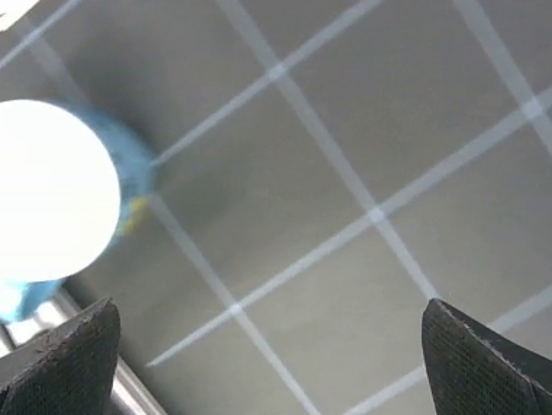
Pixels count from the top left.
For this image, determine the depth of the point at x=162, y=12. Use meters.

Roughly 0.344 m from the viewpoint.

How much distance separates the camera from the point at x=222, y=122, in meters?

Depth: 0.351 m.

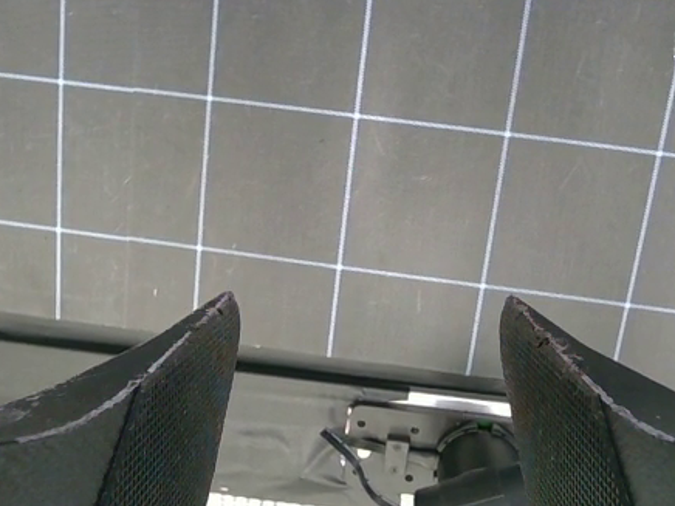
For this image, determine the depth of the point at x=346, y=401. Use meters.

Roughly 0.464 m from the viewpoint.

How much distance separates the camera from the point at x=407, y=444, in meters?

Depth: 0.459 m.

